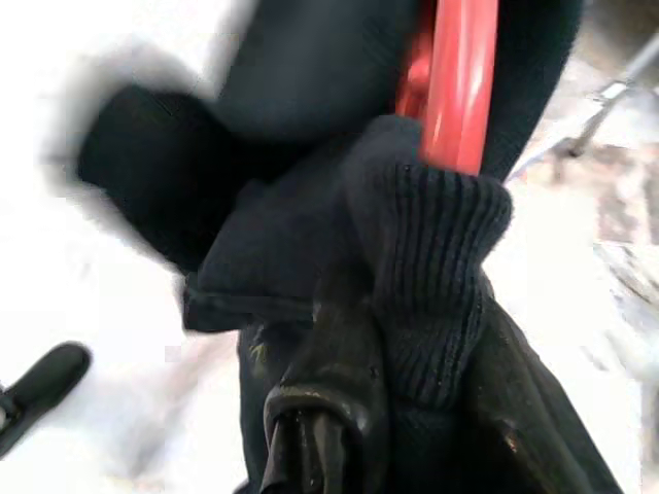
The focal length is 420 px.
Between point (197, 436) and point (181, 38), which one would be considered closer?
point (197, 436)

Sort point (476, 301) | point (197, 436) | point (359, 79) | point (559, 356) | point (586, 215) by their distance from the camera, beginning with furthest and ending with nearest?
point (586, 215), point (559, 356), point (197, 436), point (359, 79), point (476, 301)

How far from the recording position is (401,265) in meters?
0.06

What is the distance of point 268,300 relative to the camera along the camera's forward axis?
0.12 metres

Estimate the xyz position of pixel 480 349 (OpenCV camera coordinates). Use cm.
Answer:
(2.2, 1.6, 6.2)

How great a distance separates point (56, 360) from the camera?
24.84 inches

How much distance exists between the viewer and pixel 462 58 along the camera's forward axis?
0.208ft

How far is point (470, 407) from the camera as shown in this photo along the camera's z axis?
5.8 cm

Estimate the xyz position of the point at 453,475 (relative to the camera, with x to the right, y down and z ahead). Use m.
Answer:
(0.018, 0.035, 0.061)

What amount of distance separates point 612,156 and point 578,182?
0.17 metres

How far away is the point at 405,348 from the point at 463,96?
3.9 centimetres

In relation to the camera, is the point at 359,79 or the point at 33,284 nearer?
the point at 359,79

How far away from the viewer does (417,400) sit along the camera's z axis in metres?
0.06

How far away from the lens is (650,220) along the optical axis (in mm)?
1034

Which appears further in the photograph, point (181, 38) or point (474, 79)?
point (181, 38)

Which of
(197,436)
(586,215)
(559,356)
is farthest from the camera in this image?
(586,215)

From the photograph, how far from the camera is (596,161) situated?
108.4cm

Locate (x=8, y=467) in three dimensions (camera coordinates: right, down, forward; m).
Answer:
(-0.452, 0.321, 0.583)

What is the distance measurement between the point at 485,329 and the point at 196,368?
698mm

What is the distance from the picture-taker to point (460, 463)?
0.06 metres

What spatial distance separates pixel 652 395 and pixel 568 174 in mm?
526

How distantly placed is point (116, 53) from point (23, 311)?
0.59 metres

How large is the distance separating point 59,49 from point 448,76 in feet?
3.64
